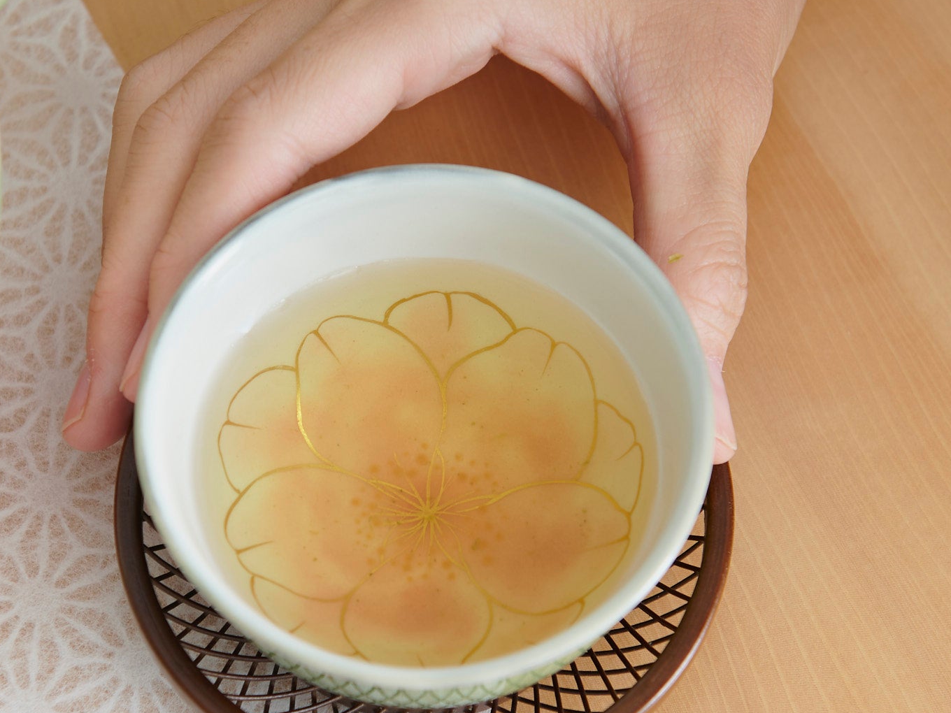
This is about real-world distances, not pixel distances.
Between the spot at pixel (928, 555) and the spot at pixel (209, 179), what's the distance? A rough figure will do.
6 in
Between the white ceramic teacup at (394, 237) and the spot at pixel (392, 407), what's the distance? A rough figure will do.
1 in
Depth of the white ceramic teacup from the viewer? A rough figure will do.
10 in
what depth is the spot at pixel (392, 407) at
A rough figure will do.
11 in
